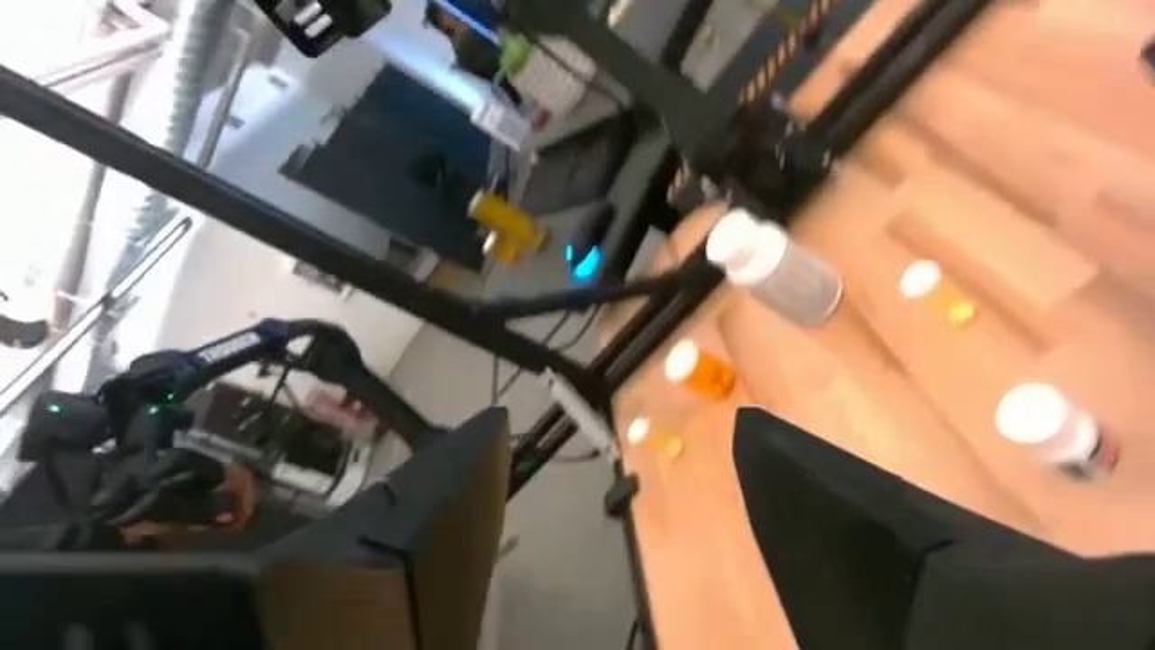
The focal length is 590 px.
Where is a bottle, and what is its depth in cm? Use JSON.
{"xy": [791, 280], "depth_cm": 53.8}
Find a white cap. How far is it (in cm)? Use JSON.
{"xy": [924, 273], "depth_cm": 42.2}
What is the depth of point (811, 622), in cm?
8.0
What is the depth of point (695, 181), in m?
0.871
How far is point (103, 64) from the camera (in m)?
3.855
